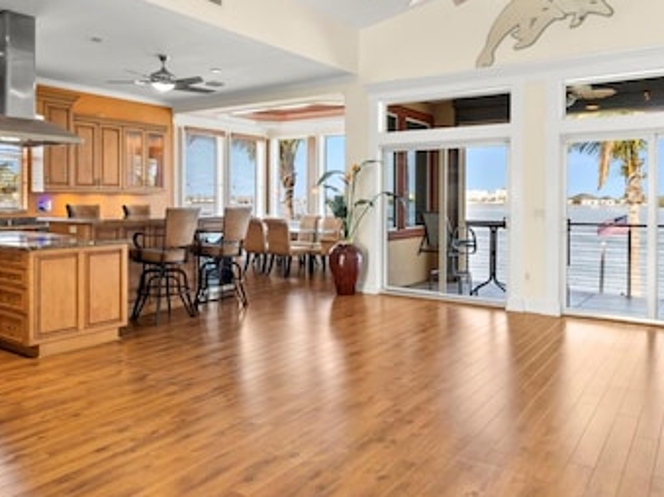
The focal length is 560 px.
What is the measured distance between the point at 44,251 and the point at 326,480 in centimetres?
309

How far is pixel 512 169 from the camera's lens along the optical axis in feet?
20.2

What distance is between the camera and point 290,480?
258 cm

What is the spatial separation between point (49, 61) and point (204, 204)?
4.10 meters

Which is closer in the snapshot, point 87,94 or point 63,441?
point 63,441

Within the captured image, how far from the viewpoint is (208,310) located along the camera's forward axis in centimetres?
636

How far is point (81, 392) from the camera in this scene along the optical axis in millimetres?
3761

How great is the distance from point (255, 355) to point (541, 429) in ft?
7.63

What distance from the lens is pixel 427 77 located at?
6607mm

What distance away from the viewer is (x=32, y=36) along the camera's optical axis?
5.23 m

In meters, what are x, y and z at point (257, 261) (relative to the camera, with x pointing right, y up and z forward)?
(-1.39, -0.21, 10.75)

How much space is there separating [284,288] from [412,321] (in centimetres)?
264

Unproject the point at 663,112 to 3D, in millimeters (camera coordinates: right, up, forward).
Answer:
(3292, 1360, 5276)

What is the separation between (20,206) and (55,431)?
5593 mm

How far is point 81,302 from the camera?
477 centimetres

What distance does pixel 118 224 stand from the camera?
232 inches

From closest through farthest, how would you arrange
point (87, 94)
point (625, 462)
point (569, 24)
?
1. point (625, 462)
2. point (569, 24)
3. point (87, 94)

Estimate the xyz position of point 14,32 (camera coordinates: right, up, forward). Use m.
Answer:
(-2.88, 1.99, 5.12)

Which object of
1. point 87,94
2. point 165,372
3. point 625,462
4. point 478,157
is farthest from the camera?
point 87,94

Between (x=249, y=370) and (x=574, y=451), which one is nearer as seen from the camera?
(x=574, y=451)

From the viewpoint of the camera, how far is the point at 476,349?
4.71 m

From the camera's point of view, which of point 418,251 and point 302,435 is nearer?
point 302,435

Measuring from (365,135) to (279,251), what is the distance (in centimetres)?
247
